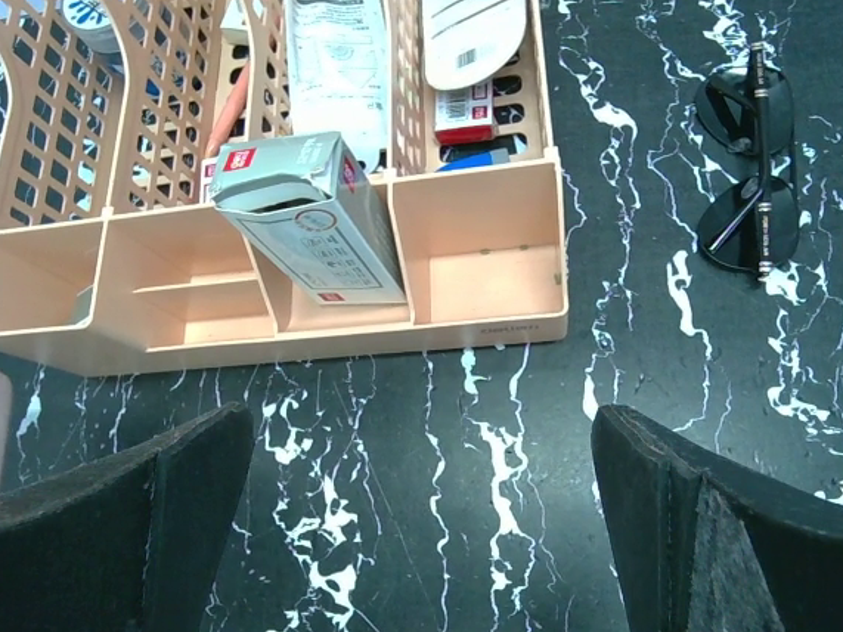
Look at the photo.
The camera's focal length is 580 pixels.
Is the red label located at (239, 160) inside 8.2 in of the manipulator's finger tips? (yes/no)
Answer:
yes
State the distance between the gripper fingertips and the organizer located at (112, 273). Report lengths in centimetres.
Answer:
24.6 cm
